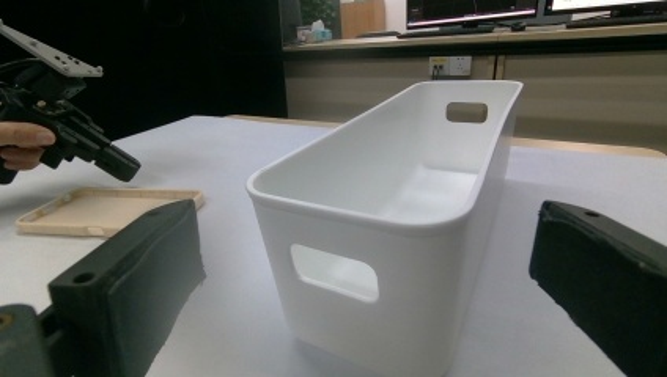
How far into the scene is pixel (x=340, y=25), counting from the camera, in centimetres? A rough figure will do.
~459 cm.
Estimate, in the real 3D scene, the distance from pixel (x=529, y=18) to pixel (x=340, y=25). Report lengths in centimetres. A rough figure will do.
~350 cm.
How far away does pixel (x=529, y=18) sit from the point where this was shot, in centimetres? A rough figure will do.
~150 cm.
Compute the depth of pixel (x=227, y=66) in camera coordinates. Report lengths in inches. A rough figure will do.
~63 in.
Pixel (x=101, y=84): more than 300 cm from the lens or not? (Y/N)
N.
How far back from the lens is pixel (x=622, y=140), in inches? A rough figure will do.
~50 in.
